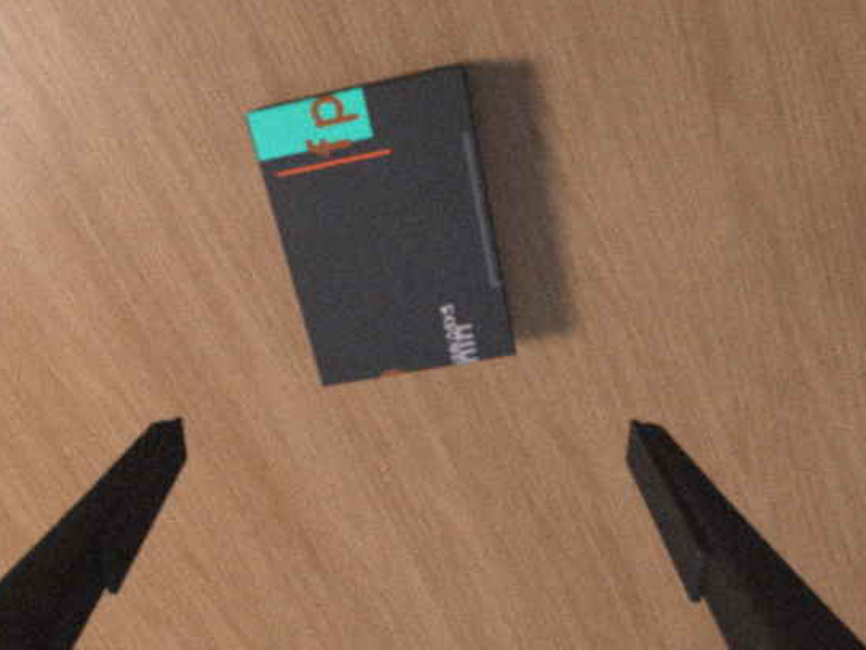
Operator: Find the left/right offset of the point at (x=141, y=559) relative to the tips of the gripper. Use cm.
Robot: Left 11cm.
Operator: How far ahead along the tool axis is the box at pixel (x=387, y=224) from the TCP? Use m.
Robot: Approx. 0.11m.
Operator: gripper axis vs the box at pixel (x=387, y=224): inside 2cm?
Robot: Yes.
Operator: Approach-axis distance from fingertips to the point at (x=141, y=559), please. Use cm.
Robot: Approx. 13cm.
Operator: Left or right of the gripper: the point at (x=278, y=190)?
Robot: Left.
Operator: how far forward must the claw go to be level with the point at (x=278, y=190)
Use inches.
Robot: Approx. 4in.
